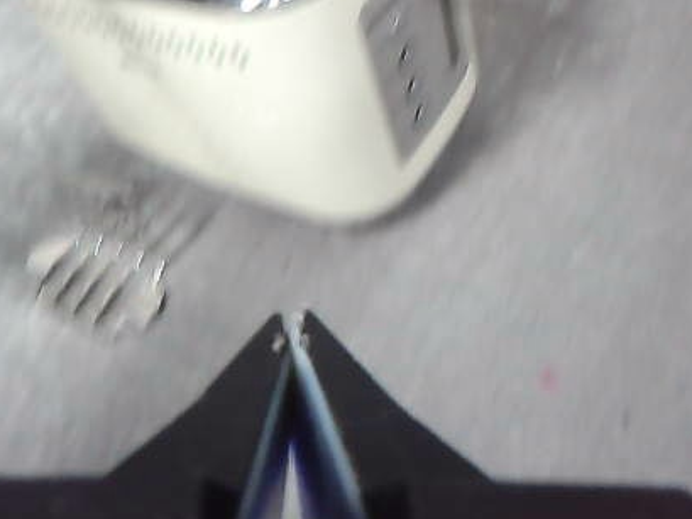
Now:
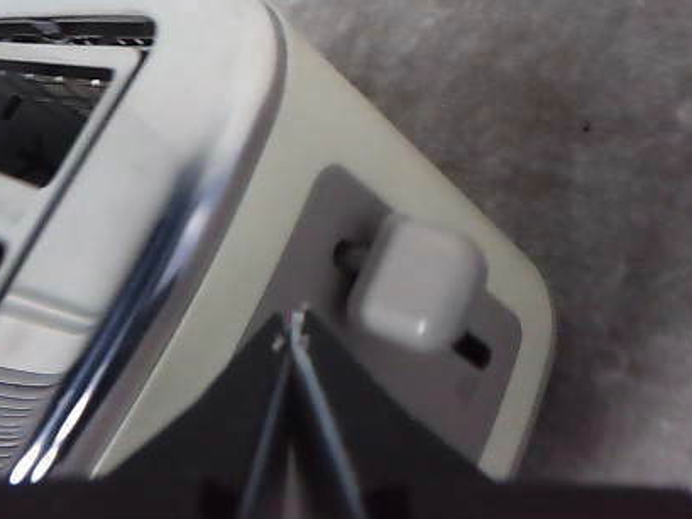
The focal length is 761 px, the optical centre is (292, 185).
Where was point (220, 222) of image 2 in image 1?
out of view
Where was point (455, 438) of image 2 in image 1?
[437, 98]
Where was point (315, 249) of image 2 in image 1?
out of view
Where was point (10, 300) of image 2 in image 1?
out of view
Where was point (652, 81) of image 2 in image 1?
out of view
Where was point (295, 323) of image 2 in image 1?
on the gripper
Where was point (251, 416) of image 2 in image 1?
on the gripper
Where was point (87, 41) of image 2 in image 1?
out of view
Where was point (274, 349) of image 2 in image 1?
on the gripper
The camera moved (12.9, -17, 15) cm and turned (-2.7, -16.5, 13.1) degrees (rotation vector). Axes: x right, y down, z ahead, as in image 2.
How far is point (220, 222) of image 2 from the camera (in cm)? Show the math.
Match in image 1: out of view, so can't triangulate
Depth by eye ≈ 15.7 cm
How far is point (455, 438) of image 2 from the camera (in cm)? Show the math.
Match in image 1: (437, 98)
Lens distortion: small
Corrected for the turn = (437, 98) rotated by (2.7, 16.5, -13.1) degrees = (653, -10)
Parallax in y = -10 - 438 = -448 px
Pixels from centre = -10 - 185 = -195 px
Depth = (focal length * move down - pixels from centre * move ahead) / parallax = (761 * (-17) - (-195) * 15) / (-448) = (-12937 - (-2925)) / (-448) = -10012 / (-448) = 22.3 cm
